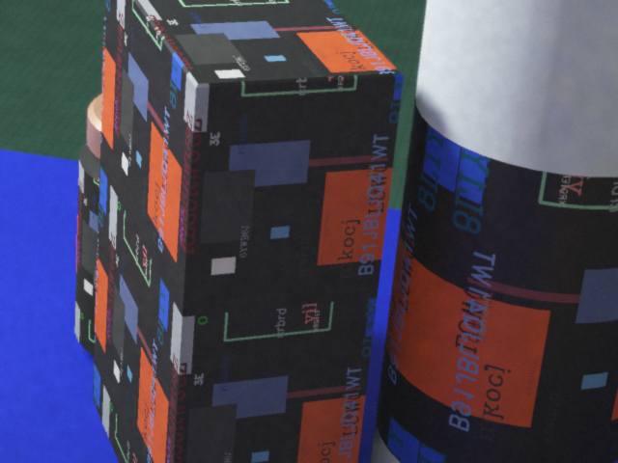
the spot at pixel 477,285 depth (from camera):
501 mm
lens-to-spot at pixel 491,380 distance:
512 mm
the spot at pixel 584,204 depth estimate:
481 mm
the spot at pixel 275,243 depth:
502 mm
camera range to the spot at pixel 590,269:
492 mm
